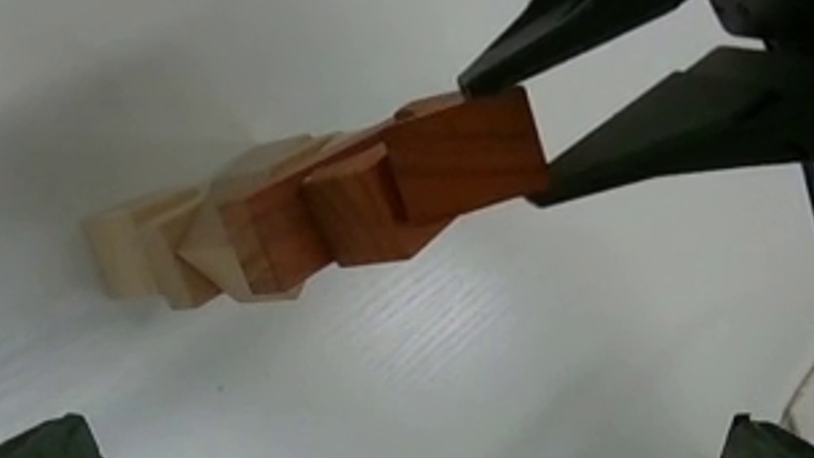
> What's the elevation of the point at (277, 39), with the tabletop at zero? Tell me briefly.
Its height is 0.000 meters.
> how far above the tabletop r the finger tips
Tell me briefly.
The drop is 0.217 meters.
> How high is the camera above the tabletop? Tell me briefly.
It's 0.320 meters up.
